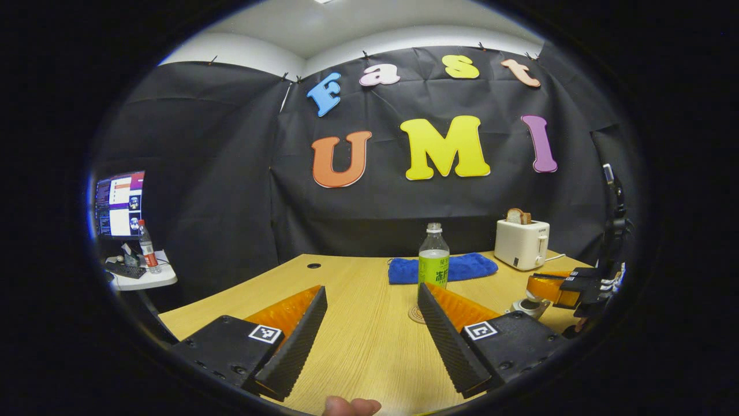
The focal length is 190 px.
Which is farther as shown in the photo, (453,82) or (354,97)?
(354,97)

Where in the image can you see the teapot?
(529, 305)

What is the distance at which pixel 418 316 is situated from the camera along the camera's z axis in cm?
29.5

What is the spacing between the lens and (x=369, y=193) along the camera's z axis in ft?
2.394

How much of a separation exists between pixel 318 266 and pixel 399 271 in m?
0.300

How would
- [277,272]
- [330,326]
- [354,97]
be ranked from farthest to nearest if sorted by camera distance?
[354,97]
[277,272]
[330,326]

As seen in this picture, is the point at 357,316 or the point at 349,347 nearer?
the point at 349,347

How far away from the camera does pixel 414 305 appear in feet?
1.137

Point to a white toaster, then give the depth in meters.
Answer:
(521,243), 0.392 meters

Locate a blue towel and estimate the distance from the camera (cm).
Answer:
(462, 267), 47.9 cm

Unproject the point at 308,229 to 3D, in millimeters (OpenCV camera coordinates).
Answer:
(-283, 87, 819)

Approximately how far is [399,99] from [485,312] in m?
0.928

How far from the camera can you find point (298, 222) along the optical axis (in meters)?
0.834

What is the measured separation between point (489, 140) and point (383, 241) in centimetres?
65.2

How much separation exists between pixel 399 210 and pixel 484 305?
48.3cm

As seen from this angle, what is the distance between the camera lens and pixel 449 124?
2.059 feet

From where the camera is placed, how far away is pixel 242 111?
658 millimetres

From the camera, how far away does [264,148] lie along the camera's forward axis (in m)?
0.806

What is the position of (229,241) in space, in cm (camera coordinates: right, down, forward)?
(-61.6, 14.7, 63.6)

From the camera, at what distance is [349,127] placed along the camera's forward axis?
2.599 feet

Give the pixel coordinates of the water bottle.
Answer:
(433, 260)
